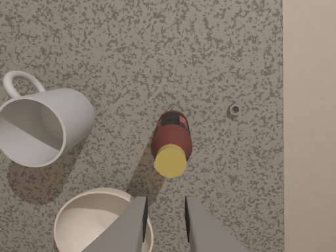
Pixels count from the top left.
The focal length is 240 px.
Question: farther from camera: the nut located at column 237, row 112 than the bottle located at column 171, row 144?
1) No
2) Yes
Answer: 2

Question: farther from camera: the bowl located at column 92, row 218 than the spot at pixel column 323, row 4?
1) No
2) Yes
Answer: 1

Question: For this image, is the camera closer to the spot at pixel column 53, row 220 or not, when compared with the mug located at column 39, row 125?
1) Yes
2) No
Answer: 2

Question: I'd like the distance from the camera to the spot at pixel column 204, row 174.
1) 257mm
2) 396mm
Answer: 2

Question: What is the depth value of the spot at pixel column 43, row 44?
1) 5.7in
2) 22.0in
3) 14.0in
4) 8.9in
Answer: 3

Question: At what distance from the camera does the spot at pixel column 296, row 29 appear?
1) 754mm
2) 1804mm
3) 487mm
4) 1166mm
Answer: 4

